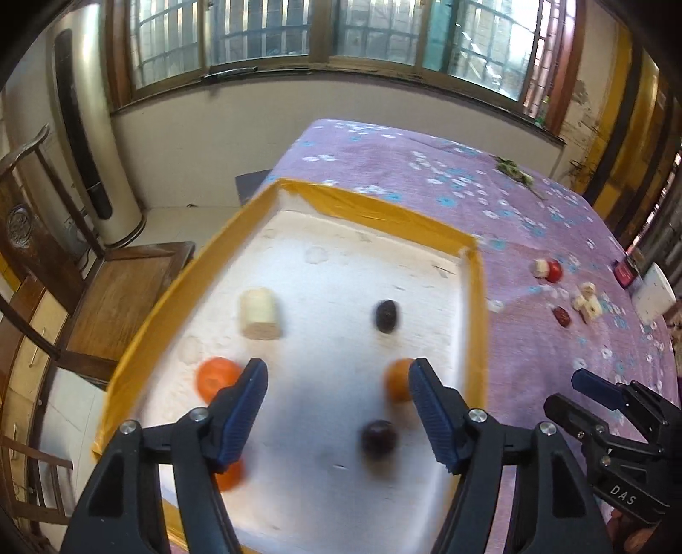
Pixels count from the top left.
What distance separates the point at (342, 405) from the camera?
17.1 centimetres

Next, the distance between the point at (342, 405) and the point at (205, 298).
14.1 centimetres

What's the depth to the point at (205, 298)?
20.3 centimetres

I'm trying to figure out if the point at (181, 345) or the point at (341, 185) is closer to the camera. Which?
The point at (181, 345)

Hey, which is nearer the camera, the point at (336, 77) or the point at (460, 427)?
The point at (460, 427)

